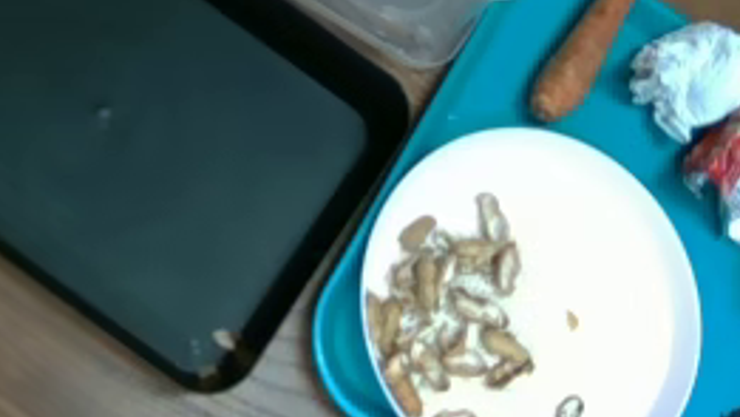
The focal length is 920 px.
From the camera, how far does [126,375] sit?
0.441 meters

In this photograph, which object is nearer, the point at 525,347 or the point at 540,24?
the point at 525,347

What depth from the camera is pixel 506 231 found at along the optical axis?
50.8 cm

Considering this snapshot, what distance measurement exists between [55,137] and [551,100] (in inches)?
10.46

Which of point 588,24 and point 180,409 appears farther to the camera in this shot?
point 588,24

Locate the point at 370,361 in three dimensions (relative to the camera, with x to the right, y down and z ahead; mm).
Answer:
(-1, 75, 470)

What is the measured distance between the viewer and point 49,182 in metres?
0.445

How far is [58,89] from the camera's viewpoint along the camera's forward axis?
1.492 feet

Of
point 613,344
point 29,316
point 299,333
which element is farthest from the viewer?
point 613,344

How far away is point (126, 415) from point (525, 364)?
0.664 feet

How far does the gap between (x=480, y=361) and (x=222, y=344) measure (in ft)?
0.428

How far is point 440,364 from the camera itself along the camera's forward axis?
1.562 feet

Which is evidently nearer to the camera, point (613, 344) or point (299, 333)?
point (299, 333)

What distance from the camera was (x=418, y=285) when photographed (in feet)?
1.580

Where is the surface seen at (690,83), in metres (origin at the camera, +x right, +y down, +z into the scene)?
(0.177, -0.071, 0.531)

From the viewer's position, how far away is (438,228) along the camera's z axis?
496 mm

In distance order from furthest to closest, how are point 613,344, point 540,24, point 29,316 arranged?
point 540,24
point 613,344
point 29,316

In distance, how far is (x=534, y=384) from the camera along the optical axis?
495 mm

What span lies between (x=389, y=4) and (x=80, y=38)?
16.4 centimetres

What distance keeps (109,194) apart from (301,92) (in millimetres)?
116

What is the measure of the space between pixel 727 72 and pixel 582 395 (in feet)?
0.642

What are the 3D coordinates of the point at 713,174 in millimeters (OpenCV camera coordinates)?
(188, -20, 532)

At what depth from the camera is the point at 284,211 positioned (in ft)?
1.569
